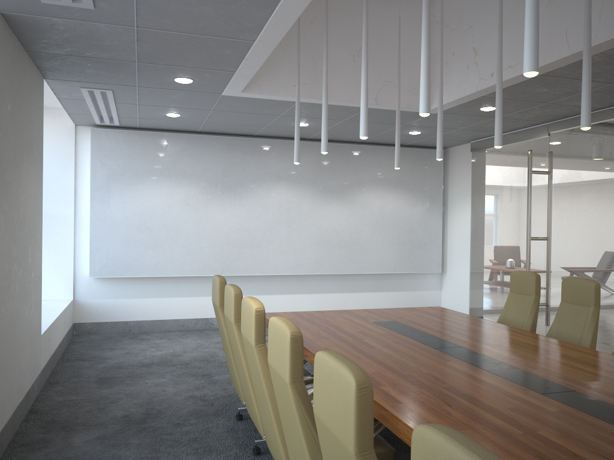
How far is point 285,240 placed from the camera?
974cm

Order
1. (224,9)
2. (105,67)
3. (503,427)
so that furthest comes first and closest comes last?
(105,67)
(224,9)
(503,427)

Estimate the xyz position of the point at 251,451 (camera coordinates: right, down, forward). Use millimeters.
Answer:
(-461, 1846, 4420)

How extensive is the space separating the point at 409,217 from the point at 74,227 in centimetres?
614

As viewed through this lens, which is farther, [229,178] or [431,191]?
[431,191]

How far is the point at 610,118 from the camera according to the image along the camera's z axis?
7.00 meters

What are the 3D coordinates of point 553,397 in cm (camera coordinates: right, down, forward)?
(146, 99, 314)

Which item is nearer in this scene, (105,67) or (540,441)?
(540,441)

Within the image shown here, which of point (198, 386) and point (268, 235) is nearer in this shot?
point (198, 386)

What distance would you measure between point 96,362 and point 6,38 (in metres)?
4.42

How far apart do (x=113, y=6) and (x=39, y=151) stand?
8.14ft

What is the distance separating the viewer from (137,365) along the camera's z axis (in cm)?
704

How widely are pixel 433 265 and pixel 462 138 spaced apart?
2.62m

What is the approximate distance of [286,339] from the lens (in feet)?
8.33

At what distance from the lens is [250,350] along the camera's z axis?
3445 mm

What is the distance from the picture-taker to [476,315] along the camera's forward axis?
9779 millimetres

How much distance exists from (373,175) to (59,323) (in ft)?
19.7

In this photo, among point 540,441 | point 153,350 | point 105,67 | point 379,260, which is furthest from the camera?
point 379,260

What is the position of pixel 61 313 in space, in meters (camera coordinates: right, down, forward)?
(-3.48, 1.19, 7.53)

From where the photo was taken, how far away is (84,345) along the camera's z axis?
8154 millimetres

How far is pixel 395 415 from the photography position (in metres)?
2.80

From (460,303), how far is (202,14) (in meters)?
7.93

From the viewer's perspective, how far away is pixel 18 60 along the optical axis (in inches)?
187
